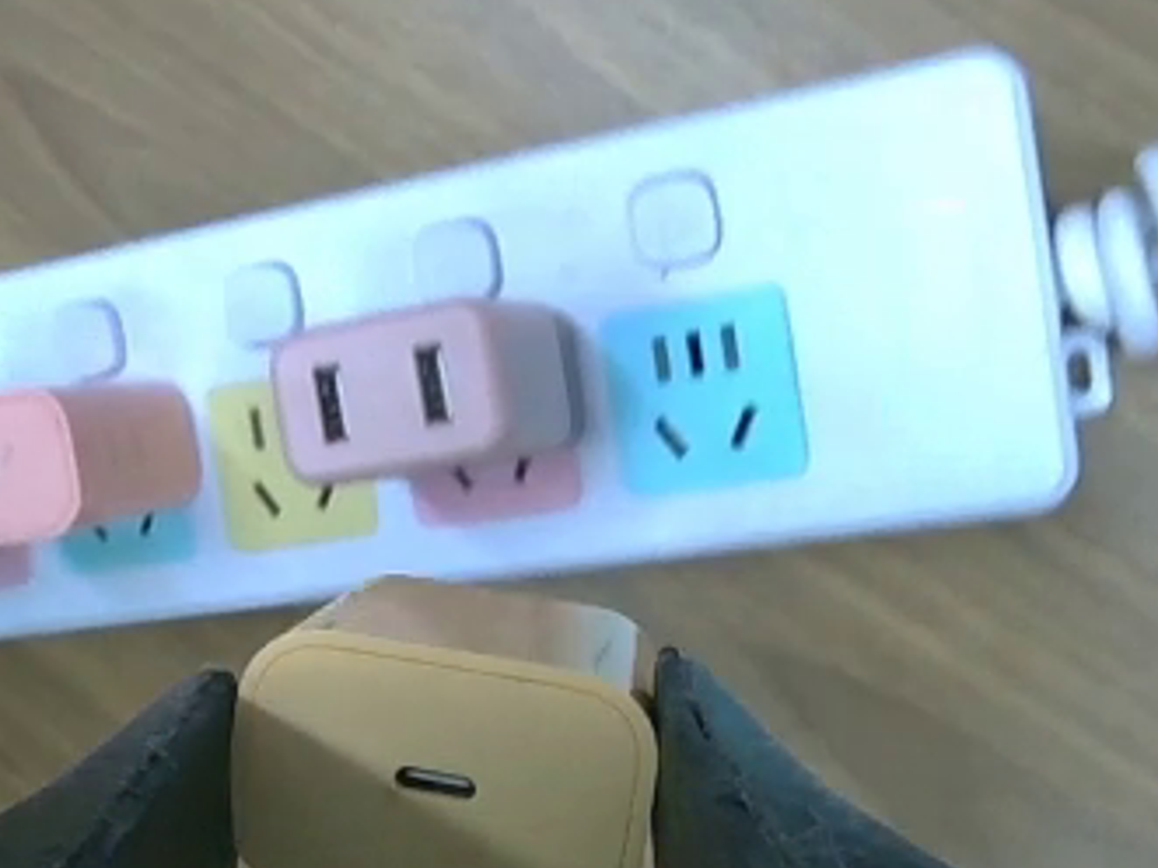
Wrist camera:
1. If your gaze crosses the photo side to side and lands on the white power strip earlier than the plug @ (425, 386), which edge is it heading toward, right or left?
Left
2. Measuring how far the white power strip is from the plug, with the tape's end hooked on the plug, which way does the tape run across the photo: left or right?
Right
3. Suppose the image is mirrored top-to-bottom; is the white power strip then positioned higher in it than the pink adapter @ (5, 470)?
No
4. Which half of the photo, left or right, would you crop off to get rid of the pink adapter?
Left
